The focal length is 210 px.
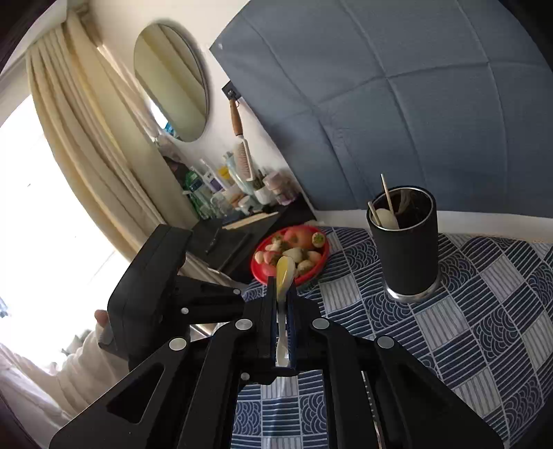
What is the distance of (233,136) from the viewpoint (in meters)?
0.66

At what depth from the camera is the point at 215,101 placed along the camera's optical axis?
1.923 ft

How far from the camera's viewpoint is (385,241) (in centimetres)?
25.3

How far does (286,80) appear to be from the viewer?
1.293 ft

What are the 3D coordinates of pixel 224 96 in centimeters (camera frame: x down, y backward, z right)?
(-41.0, -55.0, -15.9)

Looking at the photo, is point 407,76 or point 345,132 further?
point 345,132

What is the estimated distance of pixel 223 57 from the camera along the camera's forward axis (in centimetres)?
42.7

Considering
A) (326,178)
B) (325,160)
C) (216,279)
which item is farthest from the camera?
(216,279)

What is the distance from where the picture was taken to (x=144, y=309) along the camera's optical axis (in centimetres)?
8.5

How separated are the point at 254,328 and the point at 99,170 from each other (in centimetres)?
105.4

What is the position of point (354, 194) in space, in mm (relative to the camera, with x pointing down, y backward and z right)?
(-91, -532, 207)

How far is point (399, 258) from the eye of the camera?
25.4 centimetres

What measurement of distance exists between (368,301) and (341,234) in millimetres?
212

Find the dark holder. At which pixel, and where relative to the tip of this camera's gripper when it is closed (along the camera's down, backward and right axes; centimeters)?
[404,249], offset (-1.1, -11.0, 16.6)

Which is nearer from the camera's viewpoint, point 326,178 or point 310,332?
point 310,332

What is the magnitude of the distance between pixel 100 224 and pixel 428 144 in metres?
1.20

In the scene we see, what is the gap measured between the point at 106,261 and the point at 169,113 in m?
1.07

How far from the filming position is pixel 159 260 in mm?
114
